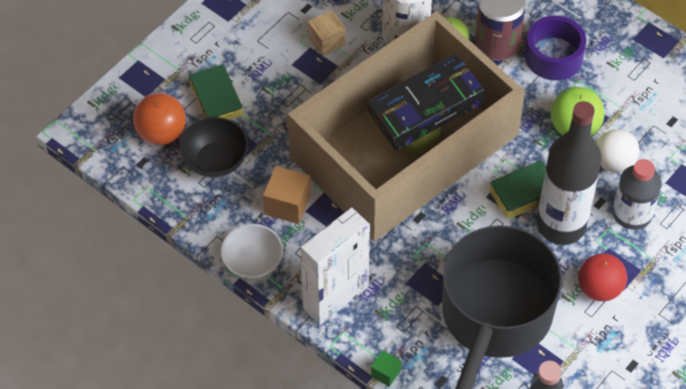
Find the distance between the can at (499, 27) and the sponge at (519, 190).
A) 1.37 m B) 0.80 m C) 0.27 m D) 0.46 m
C
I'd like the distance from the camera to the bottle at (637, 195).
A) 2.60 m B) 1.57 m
A
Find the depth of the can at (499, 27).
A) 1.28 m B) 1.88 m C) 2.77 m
C
